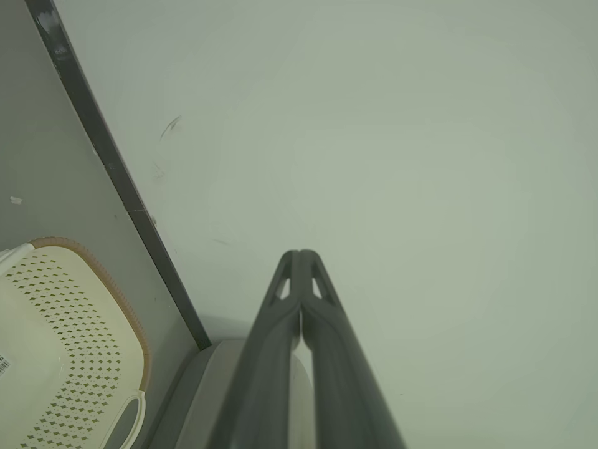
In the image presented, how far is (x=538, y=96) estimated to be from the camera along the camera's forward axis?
436 millimetres

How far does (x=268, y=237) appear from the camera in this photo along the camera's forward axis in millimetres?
653

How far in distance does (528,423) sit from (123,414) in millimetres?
1062

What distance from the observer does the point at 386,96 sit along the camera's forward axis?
47.6 cm

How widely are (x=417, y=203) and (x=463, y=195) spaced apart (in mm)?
80

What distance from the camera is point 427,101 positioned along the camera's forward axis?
469 millimetres

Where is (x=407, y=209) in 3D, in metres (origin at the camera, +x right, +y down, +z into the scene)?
(0.206, -0.027, 0.571)

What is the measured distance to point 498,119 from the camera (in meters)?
0.46

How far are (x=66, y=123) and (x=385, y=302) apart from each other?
0.73 metres

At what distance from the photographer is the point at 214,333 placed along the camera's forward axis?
851mm

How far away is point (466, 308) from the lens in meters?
0.67

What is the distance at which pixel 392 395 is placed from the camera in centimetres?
86.6

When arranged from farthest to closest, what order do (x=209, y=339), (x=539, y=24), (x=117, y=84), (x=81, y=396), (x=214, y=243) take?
(x=209, y=339) → (x=214, y=243) → (x=117, y=84) → (x=81, y=396) → (x=539, y=24)

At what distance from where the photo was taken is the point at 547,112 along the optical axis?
1.461 ft

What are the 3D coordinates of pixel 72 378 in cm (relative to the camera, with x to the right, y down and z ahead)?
(-35.4, 24.2, 47.2)

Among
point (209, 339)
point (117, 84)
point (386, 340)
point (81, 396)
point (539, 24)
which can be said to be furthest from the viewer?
point (209, 339)

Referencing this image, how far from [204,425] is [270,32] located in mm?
722

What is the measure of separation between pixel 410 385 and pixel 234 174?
73.4 cm

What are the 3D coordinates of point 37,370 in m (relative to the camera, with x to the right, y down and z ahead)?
(-0.387, 0.217, 0.442)

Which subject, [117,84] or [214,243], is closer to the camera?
[117,84]

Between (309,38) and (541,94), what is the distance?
0.36 meters

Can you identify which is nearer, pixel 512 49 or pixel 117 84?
pixel 512 49

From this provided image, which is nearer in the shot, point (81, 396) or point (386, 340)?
point (81, 396)
